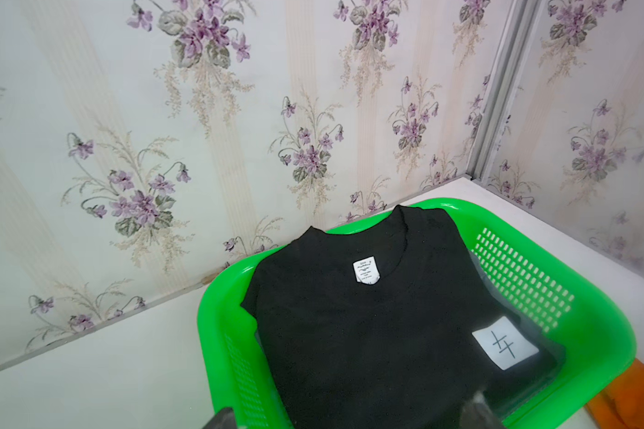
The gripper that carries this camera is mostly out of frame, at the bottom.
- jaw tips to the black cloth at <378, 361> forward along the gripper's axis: 7 inches.
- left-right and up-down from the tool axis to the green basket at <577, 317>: It's 9 inches to the right and 5 inches down in the gripper's frame.
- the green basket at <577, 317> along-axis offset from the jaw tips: 8 inches.
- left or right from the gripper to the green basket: Right.
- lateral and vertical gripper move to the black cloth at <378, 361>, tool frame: The in-plane displacement from the gripper axis to the black cloth at <378, 361> amounts to 1 inch to the right and 6 inches down.
